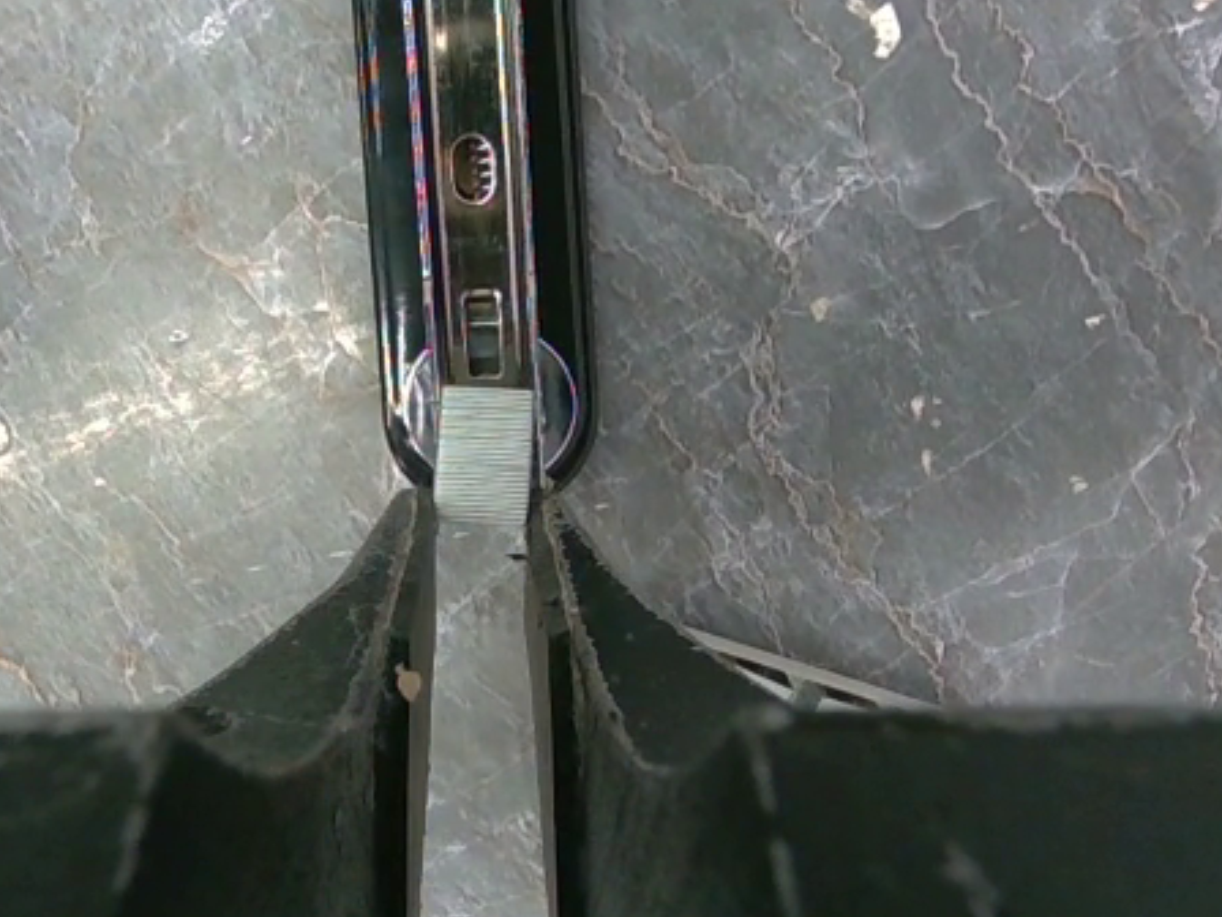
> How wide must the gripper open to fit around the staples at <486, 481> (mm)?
12 mm.
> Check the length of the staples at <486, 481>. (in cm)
1.8 cm.
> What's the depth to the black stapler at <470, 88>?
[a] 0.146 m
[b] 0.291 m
[a]
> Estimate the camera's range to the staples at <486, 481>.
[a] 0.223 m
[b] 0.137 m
[b]
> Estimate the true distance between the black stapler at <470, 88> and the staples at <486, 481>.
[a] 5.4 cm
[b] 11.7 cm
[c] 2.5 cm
[a]
